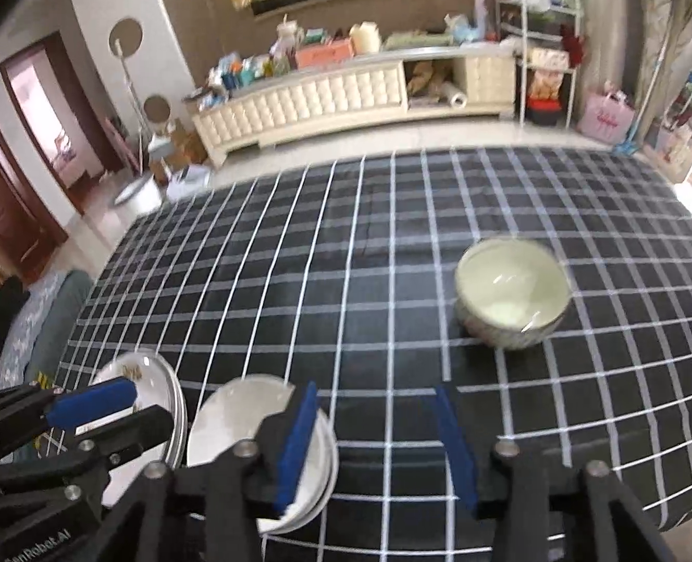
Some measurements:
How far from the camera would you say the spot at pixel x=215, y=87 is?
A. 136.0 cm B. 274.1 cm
A.
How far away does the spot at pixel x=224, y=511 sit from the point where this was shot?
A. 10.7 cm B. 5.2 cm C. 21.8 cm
B.
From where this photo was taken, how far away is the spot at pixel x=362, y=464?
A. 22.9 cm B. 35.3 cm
A.
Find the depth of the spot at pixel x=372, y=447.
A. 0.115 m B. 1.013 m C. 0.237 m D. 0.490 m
C.
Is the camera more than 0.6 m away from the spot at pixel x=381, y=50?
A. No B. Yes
B.
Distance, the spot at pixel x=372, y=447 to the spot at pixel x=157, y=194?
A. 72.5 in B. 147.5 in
A.
